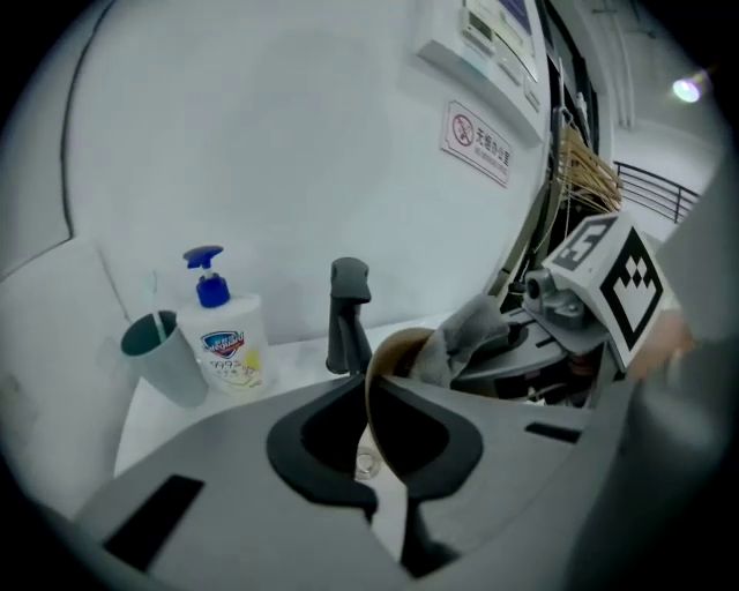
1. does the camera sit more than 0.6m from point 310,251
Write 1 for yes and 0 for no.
0
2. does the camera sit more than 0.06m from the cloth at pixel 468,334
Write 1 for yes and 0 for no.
1
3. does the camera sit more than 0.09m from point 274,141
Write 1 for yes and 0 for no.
1
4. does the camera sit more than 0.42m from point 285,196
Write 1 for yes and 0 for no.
0
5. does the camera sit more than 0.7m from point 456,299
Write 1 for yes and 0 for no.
0
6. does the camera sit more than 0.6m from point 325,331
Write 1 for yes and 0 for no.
0
